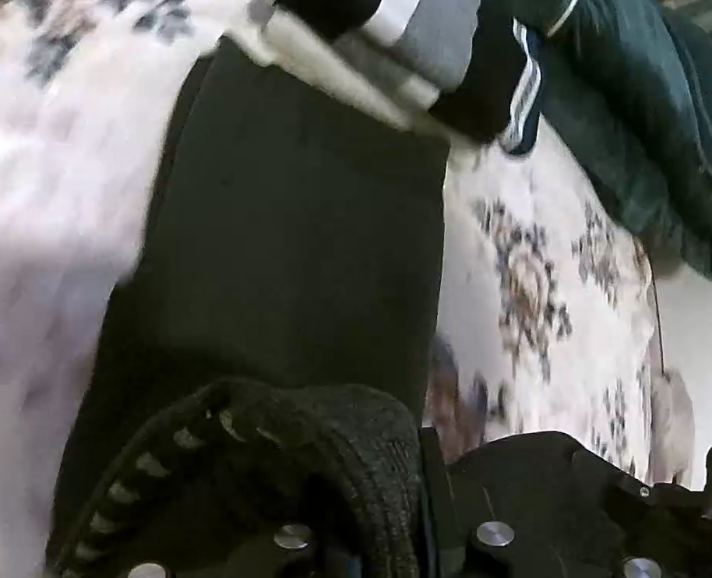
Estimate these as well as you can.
<question>depth of the surface at (52, 419)
Give it in m. Leave out the unit.</question>
<answer>0.193</answer>
<question>I'd like the distance from the camera to the surface at (335, 61). Give it in m. Leave out the unit.</question>
<answer>0.377</answer>
<question>the depth at the surface at (622, 377)? Give it in m. Leave out the unit.</question>
<answer>0.736</answer>
